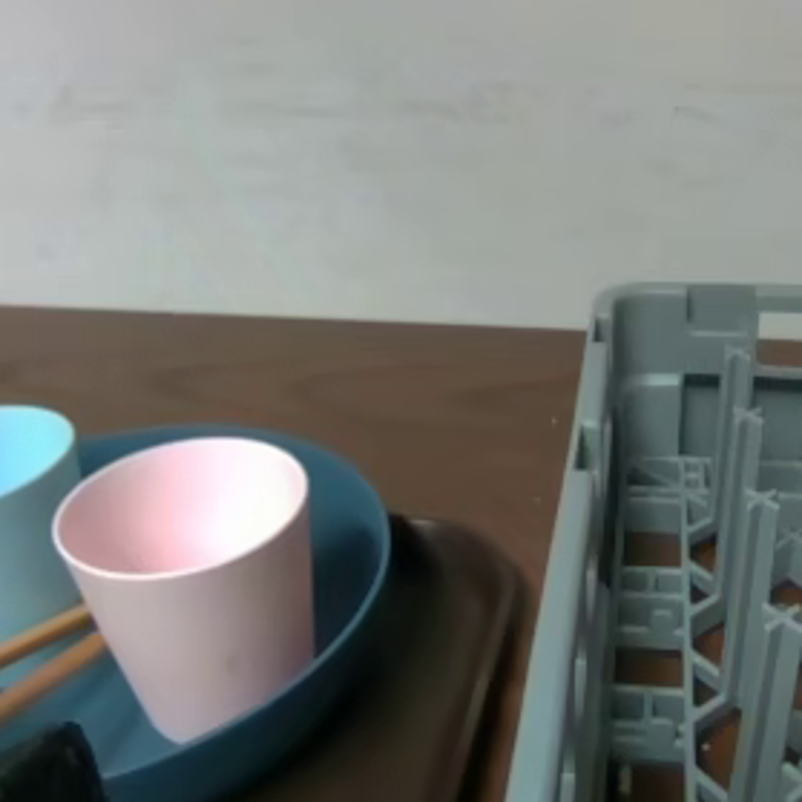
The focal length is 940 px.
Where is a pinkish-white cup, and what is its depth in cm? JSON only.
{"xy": [185, 521], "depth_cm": 31.2}
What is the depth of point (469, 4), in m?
0.512
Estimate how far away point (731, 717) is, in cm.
31.4
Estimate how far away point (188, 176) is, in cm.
59.3
